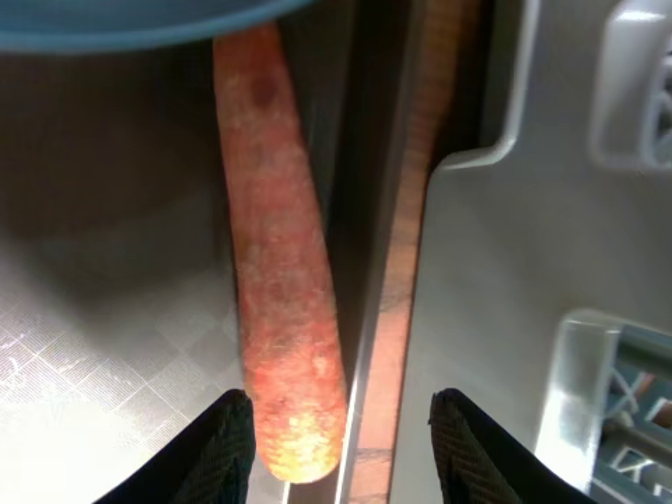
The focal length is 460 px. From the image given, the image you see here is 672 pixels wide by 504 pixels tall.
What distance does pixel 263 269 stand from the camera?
0.114 m

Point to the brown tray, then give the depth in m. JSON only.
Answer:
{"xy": [27, 322], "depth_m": 0.111}

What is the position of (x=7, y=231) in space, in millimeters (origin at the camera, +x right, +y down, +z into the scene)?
(-77, -5, 106)

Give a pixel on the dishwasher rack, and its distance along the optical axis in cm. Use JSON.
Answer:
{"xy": [545, 210], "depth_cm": 11.6}

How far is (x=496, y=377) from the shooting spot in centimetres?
12.8

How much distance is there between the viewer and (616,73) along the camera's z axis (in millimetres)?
102

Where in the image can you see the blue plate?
(53, 17)

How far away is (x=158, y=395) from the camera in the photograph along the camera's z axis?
0.127m

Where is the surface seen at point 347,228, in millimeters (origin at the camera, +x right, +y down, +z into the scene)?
(4, -7, 141)

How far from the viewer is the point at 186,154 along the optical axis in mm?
120

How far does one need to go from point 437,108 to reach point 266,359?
3.81 inches

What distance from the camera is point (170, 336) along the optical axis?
12.6 centimetres

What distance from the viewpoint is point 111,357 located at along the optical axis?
12.0cm

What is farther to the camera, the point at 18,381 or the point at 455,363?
the point at 455,363

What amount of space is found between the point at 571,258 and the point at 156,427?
0.394 feet

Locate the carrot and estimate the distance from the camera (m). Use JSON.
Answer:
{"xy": [282, 266], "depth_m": 0.113}

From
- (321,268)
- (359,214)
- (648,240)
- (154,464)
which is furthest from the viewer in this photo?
(359,214)

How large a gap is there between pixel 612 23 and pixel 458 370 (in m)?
0.100

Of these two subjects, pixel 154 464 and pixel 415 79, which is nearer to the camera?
pixel 154 464

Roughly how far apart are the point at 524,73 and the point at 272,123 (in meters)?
0.069

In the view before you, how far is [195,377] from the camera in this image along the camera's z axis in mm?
131
